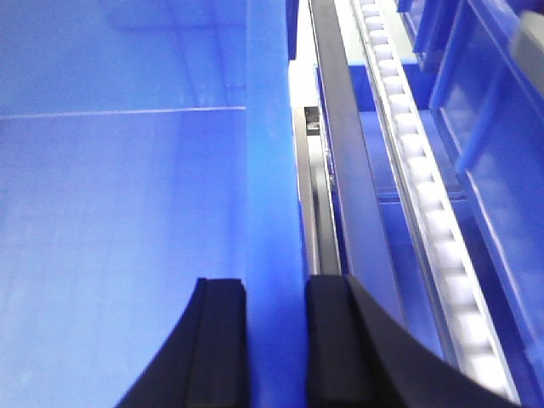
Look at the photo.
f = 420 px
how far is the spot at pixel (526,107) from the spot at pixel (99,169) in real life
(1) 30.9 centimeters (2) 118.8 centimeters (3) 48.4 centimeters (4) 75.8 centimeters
(1) 30.9 centimeters
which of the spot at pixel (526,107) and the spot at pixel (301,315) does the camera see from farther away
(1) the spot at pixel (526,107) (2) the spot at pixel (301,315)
(1) the spot at pixel (526,107)
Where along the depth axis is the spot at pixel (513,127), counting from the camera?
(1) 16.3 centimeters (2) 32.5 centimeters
(2) 32.5 centimeters
